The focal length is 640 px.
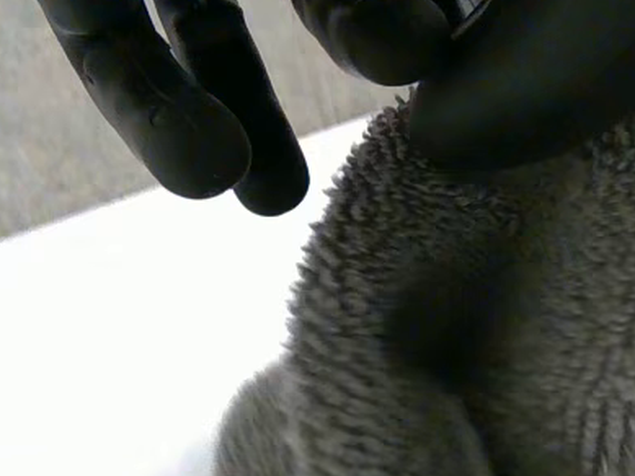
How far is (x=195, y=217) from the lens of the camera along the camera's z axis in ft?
1.73

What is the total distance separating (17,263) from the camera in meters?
0.55

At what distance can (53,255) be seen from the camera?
0.54m

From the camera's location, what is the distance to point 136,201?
0.61 m

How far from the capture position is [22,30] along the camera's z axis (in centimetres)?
58.1

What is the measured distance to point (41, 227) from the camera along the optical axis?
62.1 cm

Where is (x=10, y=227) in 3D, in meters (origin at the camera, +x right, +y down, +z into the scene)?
(-0.283, -0.011, 0.625)

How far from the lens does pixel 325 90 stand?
67.7cm

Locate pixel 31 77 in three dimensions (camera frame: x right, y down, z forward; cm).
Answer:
(-25.3, -14.4, 59.5)

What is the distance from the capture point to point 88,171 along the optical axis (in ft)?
2.07

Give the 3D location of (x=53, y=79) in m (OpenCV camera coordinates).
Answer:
(-0.237, -0.145, 0.599)

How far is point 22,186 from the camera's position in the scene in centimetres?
61.9
